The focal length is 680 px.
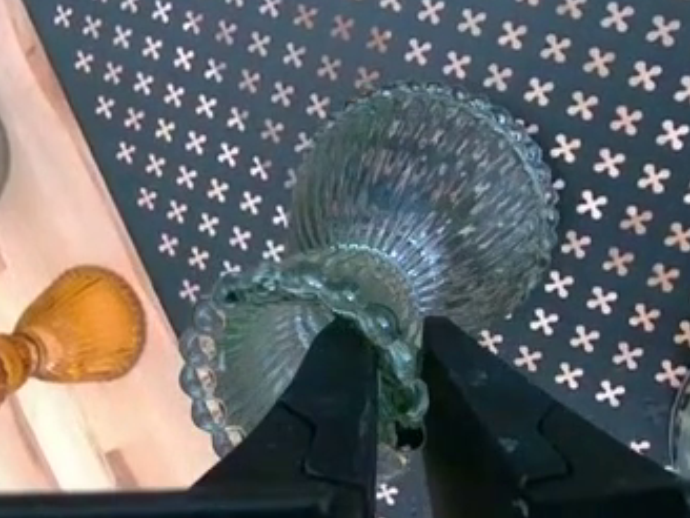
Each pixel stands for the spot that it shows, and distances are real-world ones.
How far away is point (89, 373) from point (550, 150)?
0.988 feet

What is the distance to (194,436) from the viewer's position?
0.40 m

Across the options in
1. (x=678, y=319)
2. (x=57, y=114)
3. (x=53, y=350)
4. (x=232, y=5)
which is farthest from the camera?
(x=57, y=114)

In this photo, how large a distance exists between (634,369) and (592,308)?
1.9 centimetres

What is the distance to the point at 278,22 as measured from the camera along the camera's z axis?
193 mm

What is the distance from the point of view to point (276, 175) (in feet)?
0.66

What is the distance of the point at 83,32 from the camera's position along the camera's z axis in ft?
0.70

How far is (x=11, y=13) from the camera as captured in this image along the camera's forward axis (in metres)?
0.38

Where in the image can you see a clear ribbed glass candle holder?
[402,215]

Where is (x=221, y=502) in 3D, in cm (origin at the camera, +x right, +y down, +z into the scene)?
(-0.6, 1.2, 3.5)

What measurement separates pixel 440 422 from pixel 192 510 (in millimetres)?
52

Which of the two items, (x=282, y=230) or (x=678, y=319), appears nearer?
(x=678, y=319)

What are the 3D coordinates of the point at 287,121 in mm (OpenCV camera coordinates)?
(-17, -40, 198)

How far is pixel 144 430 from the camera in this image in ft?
1.34

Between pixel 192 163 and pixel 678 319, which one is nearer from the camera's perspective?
pixel 678 319

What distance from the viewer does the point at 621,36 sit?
167mm

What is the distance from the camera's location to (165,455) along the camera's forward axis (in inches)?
16.08

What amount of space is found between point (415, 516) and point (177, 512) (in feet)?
0.62
